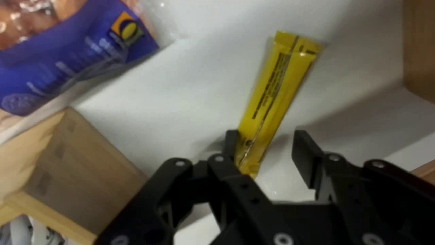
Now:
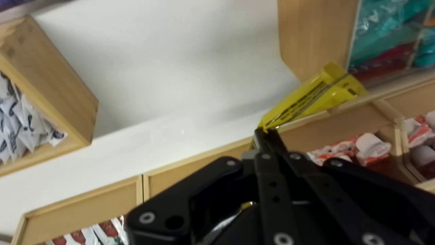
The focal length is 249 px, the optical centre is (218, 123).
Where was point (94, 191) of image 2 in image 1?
out of view
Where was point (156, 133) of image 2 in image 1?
hidden
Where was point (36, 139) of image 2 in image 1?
out of view
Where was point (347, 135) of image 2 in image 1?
out of view
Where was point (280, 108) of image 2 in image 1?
moved
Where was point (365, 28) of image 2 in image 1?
out of view
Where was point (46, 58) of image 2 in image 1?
[97, 163]
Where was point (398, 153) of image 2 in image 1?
out of view
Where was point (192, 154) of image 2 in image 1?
hidden
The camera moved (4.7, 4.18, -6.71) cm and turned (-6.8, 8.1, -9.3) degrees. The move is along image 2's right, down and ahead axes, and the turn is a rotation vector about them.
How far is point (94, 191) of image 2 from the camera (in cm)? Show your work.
Match in image 1: out of view, so can't triangulate
Estimated depth ≈ 32.9 cm
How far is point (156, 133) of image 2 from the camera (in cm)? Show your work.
Match in image 1: hidden, so can't triangulate
Estimated depth ≈ 29.2 cm
